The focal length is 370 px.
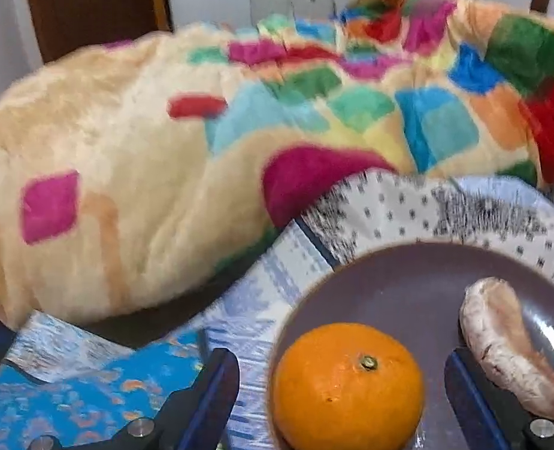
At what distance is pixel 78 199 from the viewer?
1.253ft

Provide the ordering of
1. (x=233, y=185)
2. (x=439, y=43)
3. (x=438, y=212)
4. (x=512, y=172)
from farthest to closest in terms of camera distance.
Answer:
1. (x=439, y=43)
2. (x=512, y=172)
3. (x=233, y=185)
4. (x=438, y=212)

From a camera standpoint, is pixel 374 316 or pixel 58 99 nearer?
pixel 374 316

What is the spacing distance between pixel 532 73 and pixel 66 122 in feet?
2.436

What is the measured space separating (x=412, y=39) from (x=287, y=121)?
0.506 metres

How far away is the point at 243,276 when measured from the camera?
37.6 cm

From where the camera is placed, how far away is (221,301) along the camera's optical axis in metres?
0.368

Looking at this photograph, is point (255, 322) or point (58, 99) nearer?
point (255, 322)

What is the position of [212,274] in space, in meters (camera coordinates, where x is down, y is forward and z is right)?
(0.049, 0.368, -0.066)

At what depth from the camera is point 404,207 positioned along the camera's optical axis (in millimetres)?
324

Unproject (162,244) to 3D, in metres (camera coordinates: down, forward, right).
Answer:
(0.018, 0.364, -0.117)

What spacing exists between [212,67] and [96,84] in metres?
0.217

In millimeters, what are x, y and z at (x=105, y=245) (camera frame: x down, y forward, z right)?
(17, 363, -185)

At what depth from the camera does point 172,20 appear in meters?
1.610

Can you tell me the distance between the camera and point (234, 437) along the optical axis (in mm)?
173

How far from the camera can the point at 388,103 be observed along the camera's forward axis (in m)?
0.445

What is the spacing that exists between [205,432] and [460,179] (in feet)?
1.382

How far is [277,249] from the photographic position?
0.358m

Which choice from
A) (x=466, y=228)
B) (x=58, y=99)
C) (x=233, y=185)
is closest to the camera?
(x=466, y=228)

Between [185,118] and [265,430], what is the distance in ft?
1.268

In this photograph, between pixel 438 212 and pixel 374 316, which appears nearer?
pixel 374 316

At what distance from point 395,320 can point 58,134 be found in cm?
49.9

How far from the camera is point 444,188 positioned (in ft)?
1.039
